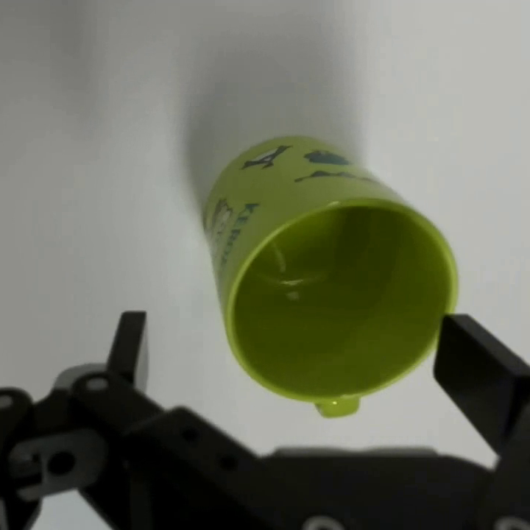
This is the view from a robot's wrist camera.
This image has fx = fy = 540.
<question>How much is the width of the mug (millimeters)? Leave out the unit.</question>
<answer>82</answer>
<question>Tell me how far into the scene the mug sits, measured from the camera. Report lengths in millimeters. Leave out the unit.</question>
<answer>277</answer>
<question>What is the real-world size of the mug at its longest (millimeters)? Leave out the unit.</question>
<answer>117</answer>
